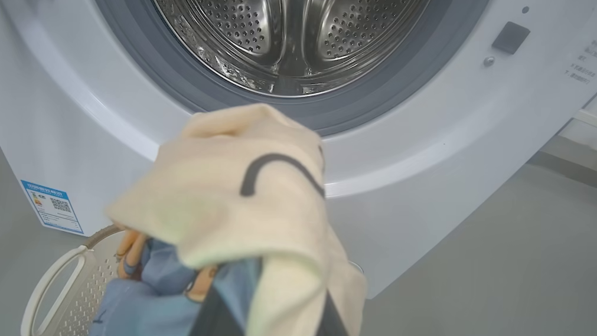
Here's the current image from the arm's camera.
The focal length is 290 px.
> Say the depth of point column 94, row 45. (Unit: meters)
0.249
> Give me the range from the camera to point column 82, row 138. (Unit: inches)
11.8
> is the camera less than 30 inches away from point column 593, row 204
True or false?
false
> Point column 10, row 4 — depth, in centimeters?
21.4
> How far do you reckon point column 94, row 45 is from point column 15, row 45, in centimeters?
6.9
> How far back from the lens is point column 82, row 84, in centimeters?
26.9
